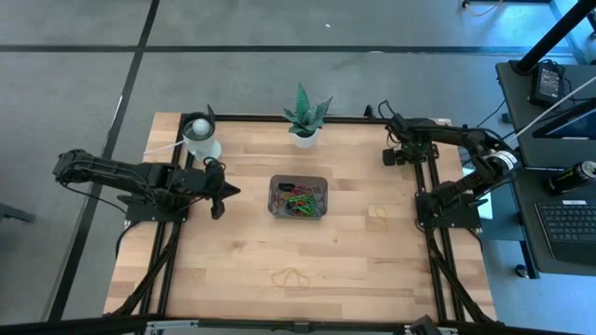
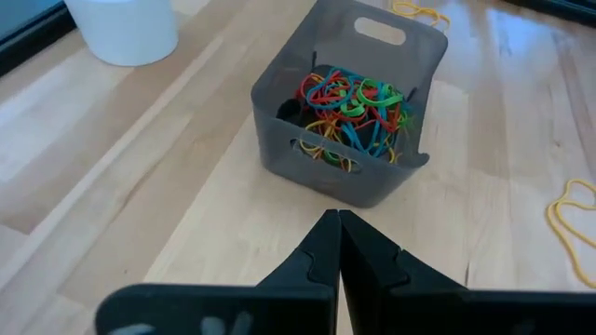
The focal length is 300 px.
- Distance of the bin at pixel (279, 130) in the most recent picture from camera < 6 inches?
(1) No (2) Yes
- 1
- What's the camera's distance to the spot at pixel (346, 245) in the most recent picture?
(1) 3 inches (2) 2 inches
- 1
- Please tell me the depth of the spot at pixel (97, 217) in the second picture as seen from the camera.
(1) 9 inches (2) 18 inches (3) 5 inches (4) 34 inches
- 1
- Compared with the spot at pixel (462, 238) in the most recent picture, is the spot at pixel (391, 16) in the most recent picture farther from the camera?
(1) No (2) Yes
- 2
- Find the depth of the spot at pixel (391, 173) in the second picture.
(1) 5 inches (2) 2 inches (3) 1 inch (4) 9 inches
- 4
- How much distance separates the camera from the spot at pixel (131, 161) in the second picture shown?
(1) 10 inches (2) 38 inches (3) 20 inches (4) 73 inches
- 1
